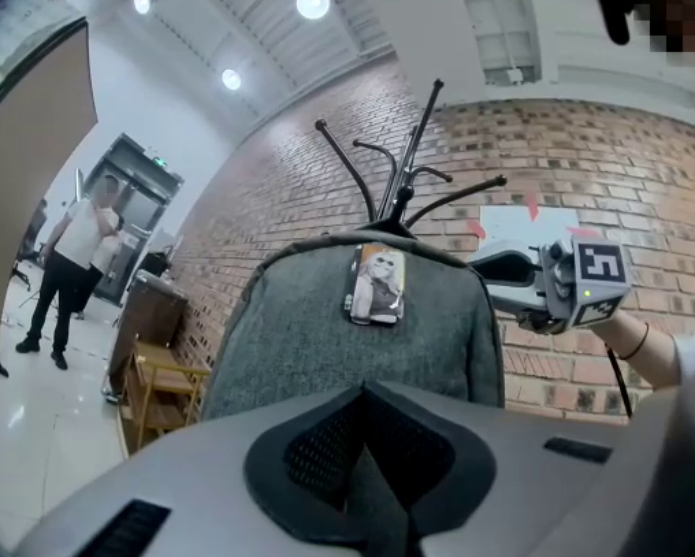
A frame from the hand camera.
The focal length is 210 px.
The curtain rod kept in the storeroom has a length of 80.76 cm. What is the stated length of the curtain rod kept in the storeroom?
The stated length of the curtain rod is 80.76 cm.
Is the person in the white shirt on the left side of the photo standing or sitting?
The person is standing.
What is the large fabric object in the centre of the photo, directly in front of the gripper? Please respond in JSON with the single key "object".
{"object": "backpack"}
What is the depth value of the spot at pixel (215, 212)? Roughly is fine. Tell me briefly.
Estimated at 2.3 m.
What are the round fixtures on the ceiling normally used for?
They are normally used to light the room.
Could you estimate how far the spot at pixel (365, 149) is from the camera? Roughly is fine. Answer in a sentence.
It's about 1.1 m away.
